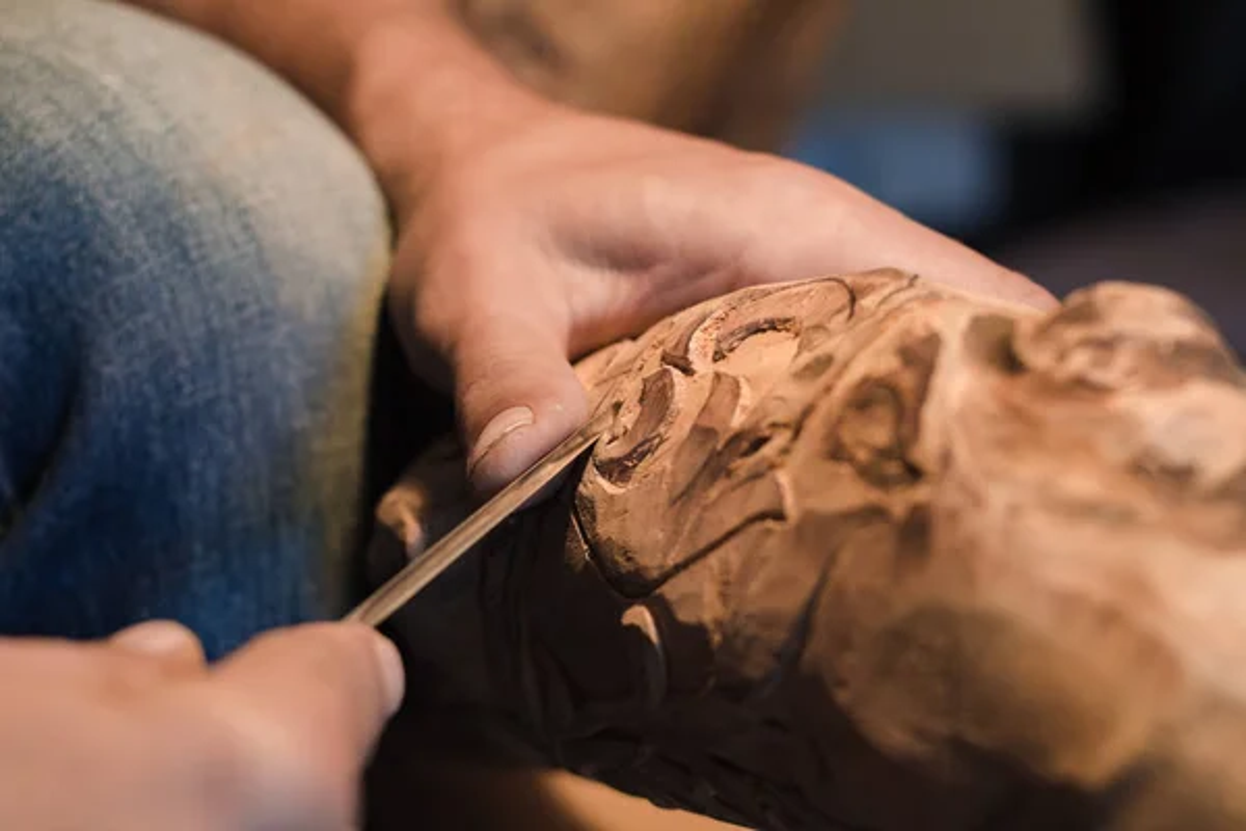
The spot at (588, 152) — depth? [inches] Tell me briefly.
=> Somewhere near 19.8 inches.
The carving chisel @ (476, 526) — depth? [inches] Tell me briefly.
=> Around 16.5 inches.
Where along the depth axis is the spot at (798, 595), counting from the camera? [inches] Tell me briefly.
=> Maybe 14.9 inches.
